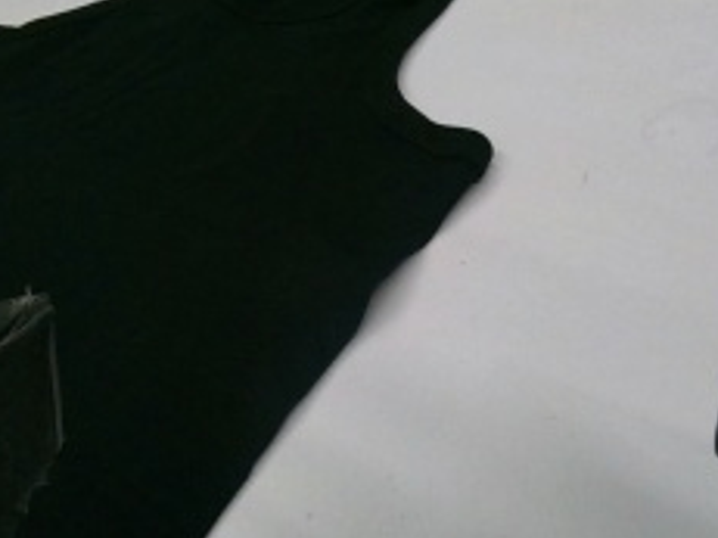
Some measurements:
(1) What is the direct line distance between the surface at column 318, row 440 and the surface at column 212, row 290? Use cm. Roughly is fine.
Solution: They're about 7 centimeters apart.
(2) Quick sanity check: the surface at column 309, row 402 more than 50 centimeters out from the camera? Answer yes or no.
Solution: no
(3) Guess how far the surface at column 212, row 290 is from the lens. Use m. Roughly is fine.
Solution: I'd estimate 0.23 meters.
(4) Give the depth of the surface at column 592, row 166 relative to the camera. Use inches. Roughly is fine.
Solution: 10 inches or so.
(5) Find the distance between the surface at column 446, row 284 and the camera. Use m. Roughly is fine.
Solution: 0.22 meters from the camera.
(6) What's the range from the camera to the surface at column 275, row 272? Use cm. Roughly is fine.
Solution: Close to 23 centimeters.
